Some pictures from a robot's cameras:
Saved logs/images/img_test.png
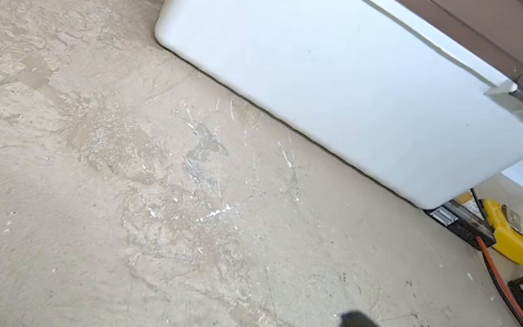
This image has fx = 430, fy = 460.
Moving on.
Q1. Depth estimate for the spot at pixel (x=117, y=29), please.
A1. 13.5 in.

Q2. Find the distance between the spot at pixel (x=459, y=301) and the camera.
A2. 17.1 in.

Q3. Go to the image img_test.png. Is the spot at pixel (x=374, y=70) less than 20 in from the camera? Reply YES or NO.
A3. YES.

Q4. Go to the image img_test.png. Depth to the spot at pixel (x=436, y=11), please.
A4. 13.6 in.

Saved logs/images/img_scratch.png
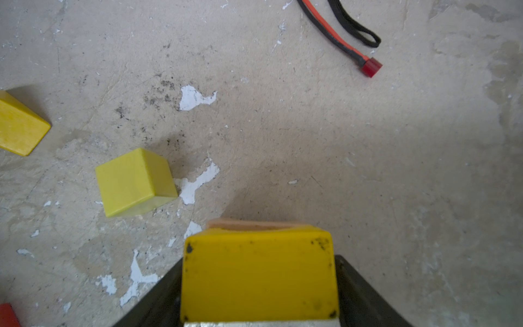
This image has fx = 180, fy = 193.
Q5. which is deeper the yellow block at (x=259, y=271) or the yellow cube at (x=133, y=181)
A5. The yellow cube.

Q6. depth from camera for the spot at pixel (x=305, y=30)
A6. 6.3 in.

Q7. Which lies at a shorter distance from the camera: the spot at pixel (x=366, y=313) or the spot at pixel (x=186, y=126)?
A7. The spot at pixel (x=366, y=313).

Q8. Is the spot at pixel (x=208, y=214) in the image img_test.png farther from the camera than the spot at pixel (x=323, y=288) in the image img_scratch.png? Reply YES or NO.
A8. YES.

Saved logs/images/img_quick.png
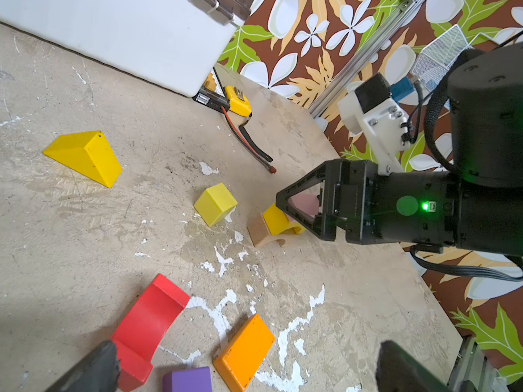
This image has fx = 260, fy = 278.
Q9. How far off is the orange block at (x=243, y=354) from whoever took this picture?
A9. 8.4 in.

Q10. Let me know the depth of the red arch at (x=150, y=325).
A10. 7.1 in.

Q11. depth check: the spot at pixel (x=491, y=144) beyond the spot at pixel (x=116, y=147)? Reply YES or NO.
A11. NO.

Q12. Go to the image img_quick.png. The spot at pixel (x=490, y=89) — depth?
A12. 5.6 in.

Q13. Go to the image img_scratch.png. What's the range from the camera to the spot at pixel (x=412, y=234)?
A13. 4.9 in.

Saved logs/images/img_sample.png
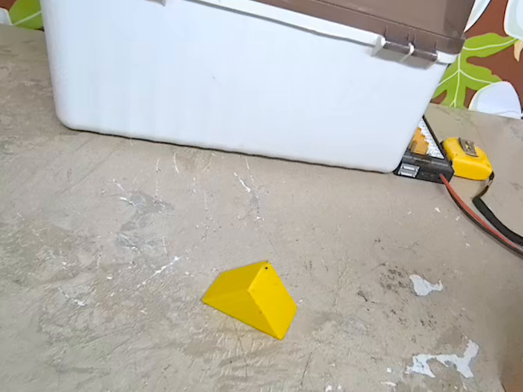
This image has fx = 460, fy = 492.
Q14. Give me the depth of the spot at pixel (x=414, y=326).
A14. 12.8 in.

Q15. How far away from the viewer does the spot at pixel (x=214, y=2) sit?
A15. 13.5 in.

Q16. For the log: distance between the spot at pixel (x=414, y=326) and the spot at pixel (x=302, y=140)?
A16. 7.4 in.

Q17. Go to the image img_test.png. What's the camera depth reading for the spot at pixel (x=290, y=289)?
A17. 12.0 in.

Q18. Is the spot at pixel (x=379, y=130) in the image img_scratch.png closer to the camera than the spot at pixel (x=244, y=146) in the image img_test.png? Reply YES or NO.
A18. YES.

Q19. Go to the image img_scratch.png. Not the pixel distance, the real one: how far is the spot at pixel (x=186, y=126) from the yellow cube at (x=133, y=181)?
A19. 2.2 in.

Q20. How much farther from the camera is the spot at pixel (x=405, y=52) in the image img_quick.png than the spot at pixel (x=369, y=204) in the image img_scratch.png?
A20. 25.8 in.

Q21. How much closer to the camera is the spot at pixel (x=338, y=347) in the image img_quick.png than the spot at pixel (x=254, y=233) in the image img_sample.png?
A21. 2.1 in.

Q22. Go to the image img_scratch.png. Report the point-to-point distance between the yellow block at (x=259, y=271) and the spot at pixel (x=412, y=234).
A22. 4.7 in.

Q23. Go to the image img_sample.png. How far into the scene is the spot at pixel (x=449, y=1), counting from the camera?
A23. 14.1 in.

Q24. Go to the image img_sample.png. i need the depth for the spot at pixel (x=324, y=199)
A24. 16.5 in.

